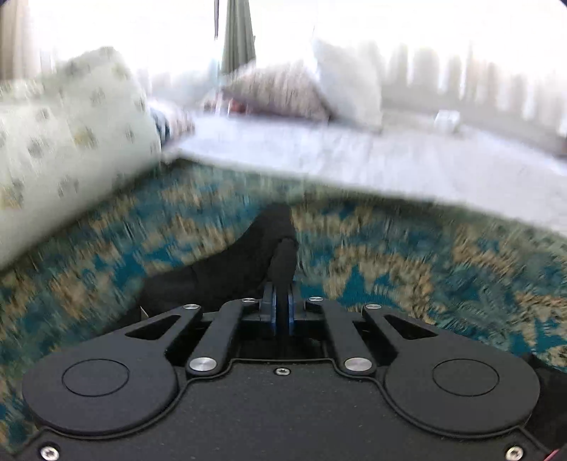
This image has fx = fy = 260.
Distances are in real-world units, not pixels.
Question: How much is the distance from point (208, 336) to point (288, 88)? No need to be exact.
Answer: 35 inches.

Question: closer one? point (162, 25) / point (176, 240)
Answer: Point (176, 240).

Question: camera to point (431, 42) distance pls
No need to be exact.
Answer: 38 inches.

Question: What distance is point (91, 100) from the camera at? No need to be exact.
Answer: 14 inches.

Question: From the viewpoint of this shot, is point (288, 88) under 60 inches away?
Answer: Yes.

Question: Nearer to camera: point (389, 404), or point (208, 336)?
Answer: Point (389, 404).

